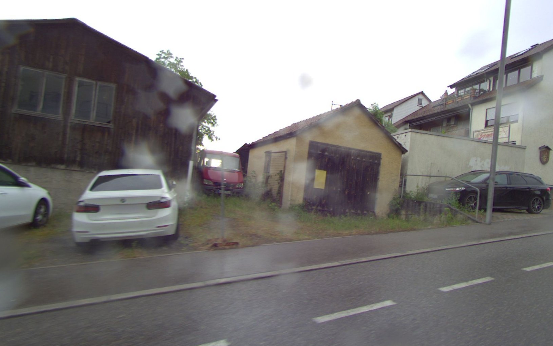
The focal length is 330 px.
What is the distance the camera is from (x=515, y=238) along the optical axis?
751 centimetres

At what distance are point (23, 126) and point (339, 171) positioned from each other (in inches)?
379

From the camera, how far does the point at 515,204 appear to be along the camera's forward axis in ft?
38.6

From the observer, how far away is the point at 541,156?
21.8 meters

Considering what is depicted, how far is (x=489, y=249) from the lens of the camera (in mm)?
6367

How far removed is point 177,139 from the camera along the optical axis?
10.7m

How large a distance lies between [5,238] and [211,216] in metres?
4.48

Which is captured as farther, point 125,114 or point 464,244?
point 125,114

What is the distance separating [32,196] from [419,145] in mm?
12641

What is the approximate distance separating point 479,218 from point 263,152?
27.8ft

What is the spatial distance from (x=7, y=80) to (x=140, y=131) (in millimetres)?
3481

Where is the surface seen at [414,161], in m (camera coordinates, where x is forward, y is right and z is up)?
(13.24, 5.54, 0.43)

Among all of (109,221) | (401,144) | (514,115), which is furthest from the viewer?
(514,115)

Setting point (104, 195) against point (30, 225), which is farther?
point (30, 225)

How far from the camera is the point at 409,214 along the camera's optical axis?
12071 mm

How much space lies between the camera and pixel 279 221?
381 inches

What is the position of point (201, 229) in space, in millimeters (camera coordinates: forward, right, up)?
(7786, -1707, -1246)

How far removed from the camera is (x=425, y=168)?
13387 millimetres

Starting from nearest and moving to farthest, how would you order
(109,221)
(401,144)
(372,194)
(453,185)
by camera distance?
(109,221), (453,185), (372,194), (401,144)

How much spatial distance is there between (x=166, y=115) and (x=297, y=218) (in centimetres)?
515

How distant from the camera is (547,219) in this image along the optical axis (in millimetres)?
10047

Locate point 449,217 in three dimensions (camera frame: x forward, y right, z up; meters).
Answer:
(10.31, 5.44, -1.33)

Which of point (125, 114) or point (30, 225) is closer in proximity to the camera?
point (30, 225)
